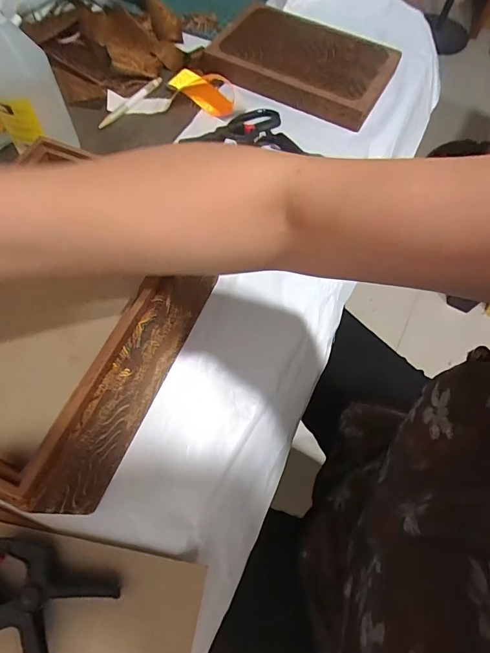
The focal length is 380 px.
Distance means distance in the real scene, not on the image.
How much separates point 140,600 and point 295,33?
2.417ft

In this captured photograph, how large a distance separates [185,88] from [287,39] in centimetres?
17.2

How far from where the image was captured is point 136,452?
0.359 metres

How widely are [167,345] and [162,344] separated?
1.7cm

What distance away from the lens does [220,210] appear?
22.9 centimetres

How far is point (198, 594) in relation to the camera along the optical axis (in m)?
0.305

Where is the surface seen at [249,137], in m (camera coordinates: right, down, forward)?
(0.006, -0.252, 0.511)

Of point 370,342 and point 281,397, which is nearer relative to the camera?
point 281,397

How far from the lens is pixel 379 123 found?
60.5cm

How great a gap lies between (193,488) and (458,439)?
0.229 meters

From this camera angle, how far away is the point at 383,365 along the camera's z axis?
0.571 m

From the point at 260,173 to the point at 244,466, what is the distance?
27.8cm

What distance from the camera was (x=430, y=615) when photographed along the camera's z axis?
0.195 m

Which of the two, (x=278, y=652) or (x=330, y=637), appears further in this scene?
(x=278, y=652)

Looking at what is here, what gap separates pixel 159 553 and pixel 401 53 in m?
0.776

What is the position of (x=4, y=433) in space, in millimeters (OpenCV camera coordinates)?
(-165, 73, 263)

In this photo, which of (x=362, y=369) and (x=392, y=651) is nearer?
(x=392, y=651)

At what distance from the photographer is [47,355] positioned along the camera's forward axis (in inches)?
11.11

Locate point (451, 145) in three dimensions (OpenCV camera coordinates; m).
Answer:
(0.675, -0.591, 1.254)

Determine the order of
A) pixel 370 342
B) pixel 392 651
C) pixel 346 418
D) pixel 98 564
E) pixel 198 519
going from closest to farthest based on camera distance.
pixel 392 651 → pixel 98 564 → pixel 198 519 → pixel 346 418 → pixel 370 342

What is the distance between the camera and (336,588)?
15.56 inches

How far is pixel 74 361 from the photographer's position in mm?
280

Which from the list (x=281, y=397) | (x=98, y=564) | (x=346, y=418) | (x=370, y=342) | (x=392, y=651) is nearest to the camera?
(x=392, y=651)
